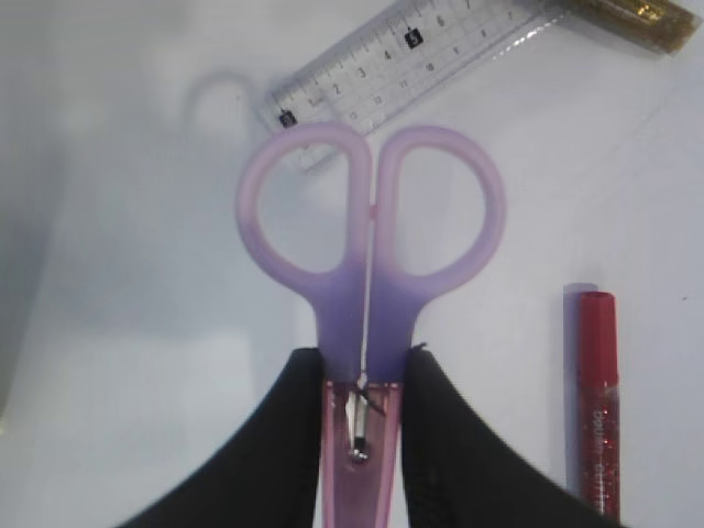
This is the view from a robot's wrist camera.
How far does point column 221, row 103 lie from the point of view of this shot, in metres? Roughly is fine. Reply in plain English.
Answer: The range from the camera to point column 221, row 103 is 0.19 metres.
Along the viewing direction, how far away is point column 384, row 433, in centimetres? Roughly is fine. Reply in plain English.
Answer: Measured from the camera, point column 384, row 433 is 12 centimetres away.
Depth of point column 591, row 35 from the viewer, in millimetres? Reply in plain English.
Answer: In this image, the depth of point column 591, row 35 is roughly 185 millimetres.
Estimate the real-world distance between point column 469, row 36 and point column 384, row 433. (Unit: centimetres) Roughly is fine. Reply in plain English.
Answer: As the crow flies, point column 469, row 36 to point column 384, row 433 is 13 centimetres.
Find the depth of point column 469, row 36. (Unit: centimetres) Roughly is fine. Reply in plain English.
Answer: In this image, the depth of point column 469, row 36 is roughly 18 centimetres.
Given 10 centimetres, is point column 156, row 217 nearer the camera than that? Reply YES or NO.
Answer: NO
